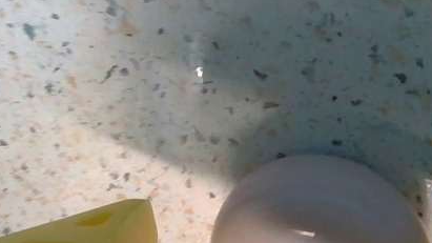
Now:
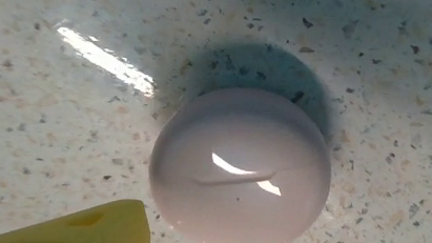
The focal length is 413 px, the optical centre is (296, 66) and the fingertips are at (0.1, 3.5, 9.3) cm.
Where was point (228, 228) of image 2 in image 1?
out of view
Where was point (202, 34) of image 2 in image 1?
[162, 109]
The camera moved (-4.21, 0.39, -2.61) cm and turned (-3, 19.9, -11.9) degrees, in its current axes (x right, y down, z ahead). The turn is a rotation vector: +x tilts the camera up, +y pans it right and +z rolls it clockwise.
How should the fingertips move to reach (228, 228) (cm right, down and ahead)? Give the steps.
Match in image 1: out of view, so can't triangulate
Depth by eye: about 11.0 cm
Right of the camera = (x - centre x) * depth / focal length = (228 - 296) * 11.0 / 413 = -1.8 cm
Down from the camera = (y - centre y) * depth / focal length = (228 - 66) * 11.0 / 413 = 4.3 cm
Offset = (right, down, depth) - fingertips = (-1.8, 4.3, 11.0) - (0.1, 3.5, 9.3) = (-1.9, 0.8, 1.7) cm
Between the fingers? maybe
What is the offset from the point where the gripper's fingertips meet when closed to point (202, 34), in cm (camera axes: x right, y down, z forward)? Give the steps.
Match in image 1: (162, 109)
Lens distortion: small
Corrected for the turn = (162, 109) rotated by (3, -19.9, 11.9) degrees = (-29, 42)
Shift in x = -29 - 202 = -231 px
Pixels from centre = -29 - 296 = -325 px
Depth = (focal length * move right - pixels from centre * move ahead) / shift = (413 * (-4.21) - (-325) * (-2.61)) / (-231) = (-1738.73 - 848.25) / (-231) = -2586.98 / (-231) = 11.2 cm
Right of the camera = (x - centre x) * depth / focal length = (202 - 296) * 11.2 / 413 = -2.5 cm
Down from the camera = (y - centre y) * depth / focal length = (34 - 66) * 11.2 / 413 = -0.9 cm
Offset = (right, down, depth) - fingertips = (-2.5, -0.9, 11.2) - (0.1, 3.5, 9.3) = (-2.6, -4.4, 1.9) cm
Between the fingers? no
